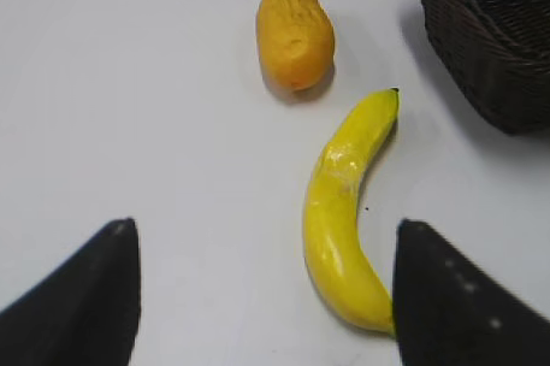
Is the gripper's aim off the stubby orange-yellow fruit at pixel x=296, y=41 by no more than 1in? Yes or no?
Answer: No
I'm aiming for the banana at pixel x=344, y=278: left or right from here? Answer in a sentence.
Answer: Relative to my fingers, the banana at pixel x=344, y=278 is on my right.
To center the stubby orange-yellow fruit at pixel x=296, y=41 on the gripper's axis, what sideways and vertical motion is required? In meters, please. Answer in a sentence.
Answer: To line the gripper up with the stubby orange-yellow fruit at pixel x=296, y=41 in its own frame, it should move 0.027m to the right and 0.040m down.
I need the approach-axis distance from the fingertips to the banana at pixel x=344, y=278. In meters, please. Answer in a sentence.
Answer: Looking down the gripper's axis, the fingertips are behind the banana at pixel x=344, y=278 by 0.184m.
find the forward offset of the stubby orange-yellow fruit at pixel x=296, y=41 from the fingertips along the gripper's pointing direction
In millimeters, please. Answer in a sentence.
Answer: Along the tool axis, the stubby orange-yellow fruit at pixel x=296, y=41 sits beyond the tool tip by 340mm.
